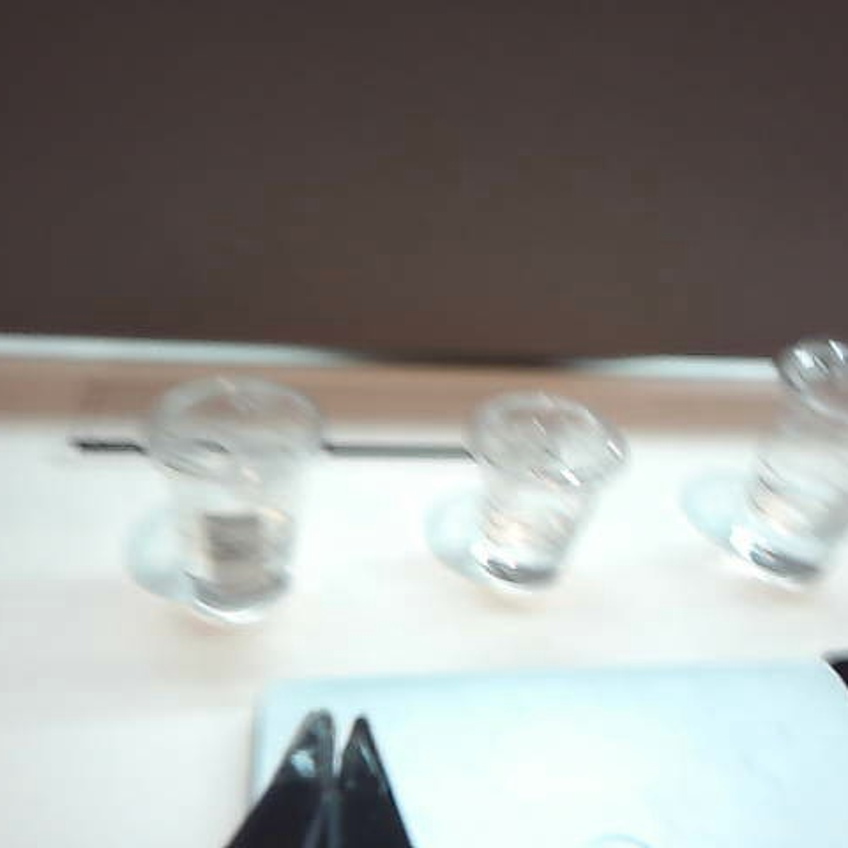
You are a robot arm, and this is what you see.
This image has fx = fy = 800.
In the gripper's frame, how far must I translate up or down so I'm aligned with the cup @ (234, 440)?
Down 13.8 cm.
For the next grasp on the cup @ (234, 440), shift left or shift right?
Left.
